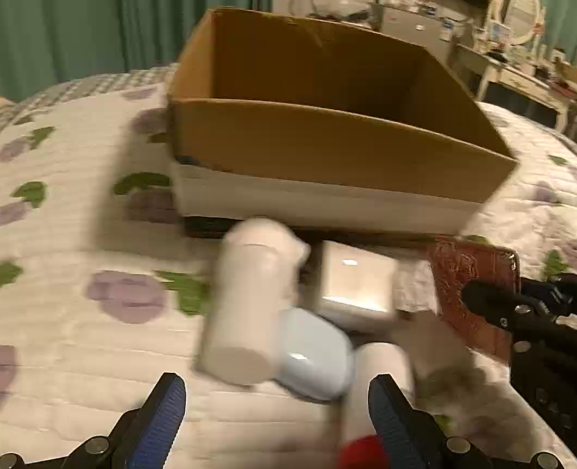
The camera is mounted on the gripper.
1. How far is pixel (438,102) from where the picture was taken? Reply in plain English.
Approximately 281 millimetres.
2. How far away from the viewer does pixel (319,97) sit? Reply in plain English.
About 337 millimetres from the camera.
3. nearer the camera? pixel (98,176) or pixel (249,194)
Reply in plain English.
The closer one is pixel (249,194).
